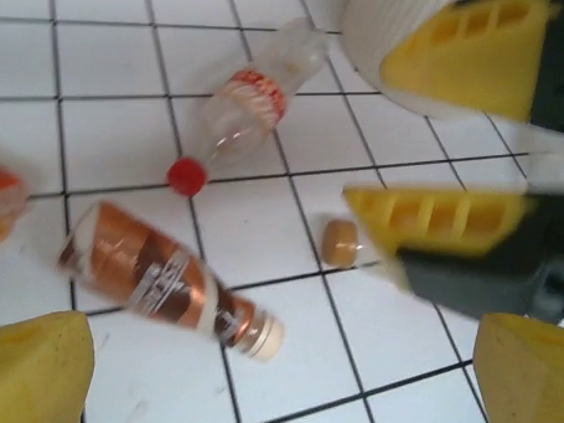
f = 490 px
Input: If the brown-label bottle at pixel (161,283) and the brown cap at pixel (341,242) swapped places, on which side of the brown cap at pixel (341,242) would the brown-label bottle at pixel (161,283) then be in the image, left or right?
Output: Right.
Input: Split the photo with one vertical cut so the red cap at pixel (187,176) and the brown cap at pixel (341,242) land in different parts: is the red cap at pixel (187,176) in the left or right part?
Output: Left.
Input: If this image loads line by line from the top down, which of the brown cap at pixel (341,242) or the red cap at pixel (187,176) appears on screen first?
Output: The red cap.
